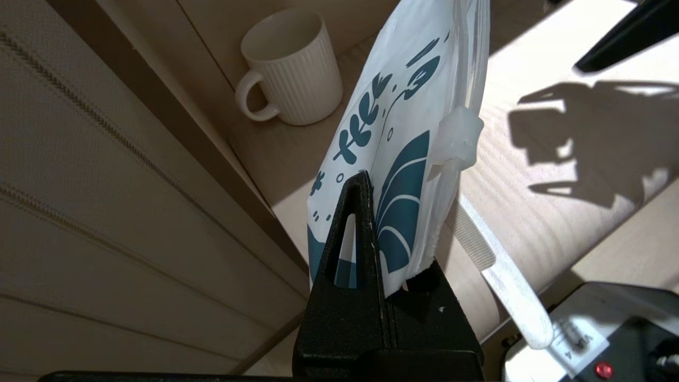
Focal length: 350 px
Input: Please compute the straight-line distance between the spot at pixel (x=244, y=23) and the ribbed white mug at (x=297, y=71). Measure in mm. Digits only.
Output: 85
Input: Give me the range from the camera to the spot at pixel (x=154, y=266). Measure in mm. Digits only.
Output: 612
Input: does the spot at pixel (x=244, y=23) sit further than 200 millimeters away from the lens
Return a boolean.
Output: true
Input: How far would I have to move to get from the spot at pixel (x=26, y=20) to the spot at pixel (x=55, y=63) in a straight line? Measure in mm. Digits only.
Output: 41
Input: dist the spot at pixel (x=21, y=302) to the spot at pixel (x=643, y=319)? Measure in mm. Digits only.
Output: 1016
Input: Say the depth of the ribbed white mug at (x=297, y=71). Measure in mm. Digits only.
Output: 356
